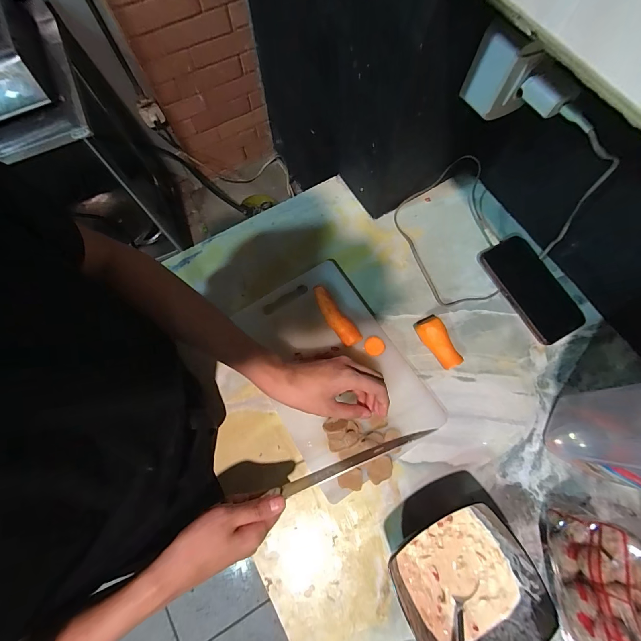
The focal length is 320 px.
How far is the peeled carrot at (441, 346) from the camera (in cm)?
45.1
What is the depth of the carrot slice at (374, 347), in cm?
45.5
